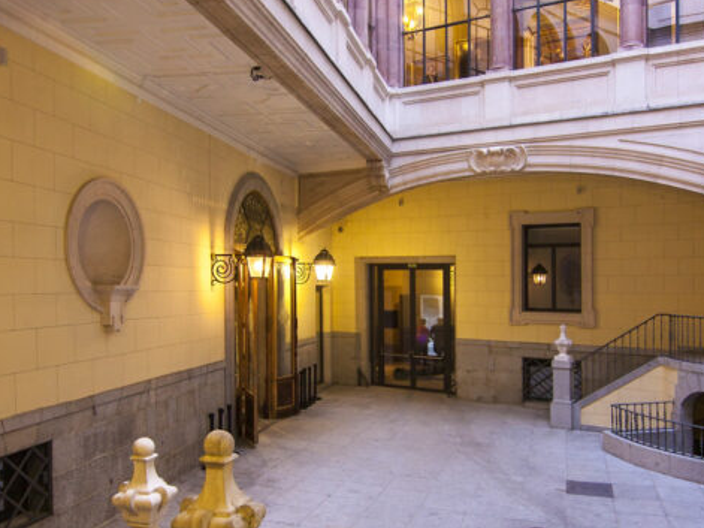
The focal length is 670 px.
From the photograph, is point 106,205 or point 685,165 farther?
point 685,165

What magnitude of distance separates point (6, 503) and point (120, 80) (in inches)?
164

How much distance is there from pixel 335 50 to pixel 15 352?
5267mm

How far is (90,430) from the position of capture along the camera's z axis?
6.07 metres

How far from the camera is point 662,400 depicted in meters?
10.5

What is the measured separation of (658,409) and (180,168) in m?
7.93

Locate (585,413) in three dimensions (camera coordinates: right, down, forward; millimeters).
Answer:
(3732, 2440, 11054)

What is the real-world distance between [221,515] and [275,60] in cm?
469

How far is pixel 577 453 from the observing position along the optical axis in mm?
9473

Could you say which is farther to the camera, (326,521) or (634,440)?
(634,440)

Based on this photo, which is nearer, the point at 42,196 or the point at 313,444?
the point at 42,196

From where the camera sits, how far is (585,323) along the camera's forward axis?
13066 mm

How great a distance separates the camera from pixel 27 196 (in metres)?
5.36

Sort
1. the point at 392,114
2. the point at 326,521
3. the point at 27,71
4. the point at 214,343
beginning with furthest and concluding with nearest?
the point at 392,114 → the point at 214,343 → the point at 326,521 → the point at 27,71

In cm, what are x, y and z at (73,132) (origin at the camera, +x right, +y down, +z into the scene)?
(-256, -120, 600)

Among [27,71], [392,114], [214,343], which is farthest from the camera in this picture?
[392,114]

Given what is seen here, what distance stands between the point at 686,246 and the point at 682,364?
3.10 m

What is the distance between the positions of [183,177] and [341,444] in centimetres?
438

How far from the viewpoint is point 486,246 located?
13889 mm

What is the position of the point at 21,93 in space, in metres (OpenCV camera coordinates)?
(-2.72, -1.39, 5.35)

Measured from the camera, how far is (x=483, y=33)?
39.9 feet

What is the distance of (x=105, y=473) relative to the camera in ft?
20.5

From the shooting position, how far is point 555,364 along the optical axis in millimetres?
11127
